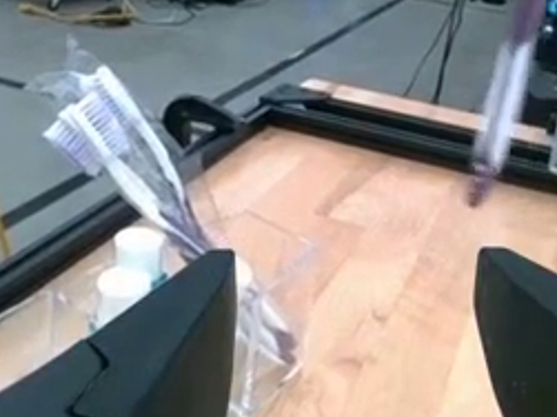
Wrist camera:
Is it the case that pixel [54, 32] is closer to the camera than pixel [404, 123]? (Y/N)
N
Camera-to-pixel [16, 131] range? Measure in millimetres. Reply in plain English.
Looks like 2640 mm.
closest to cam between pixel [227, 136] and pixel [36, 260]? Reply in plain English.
It's pixel [36, 260].
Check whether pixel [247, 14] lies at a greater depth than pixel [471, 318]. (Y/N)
Y
